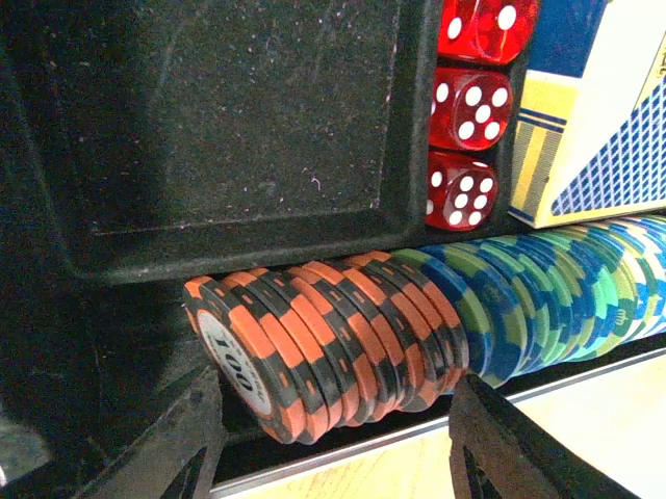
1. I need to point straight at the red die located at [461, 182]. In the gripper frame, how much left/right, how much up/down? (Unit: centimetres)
right by 3.1 centimeters, then up by 4.0 centimeters
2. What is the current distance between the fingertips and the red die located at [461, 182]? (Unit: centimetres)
5.8 centimeters
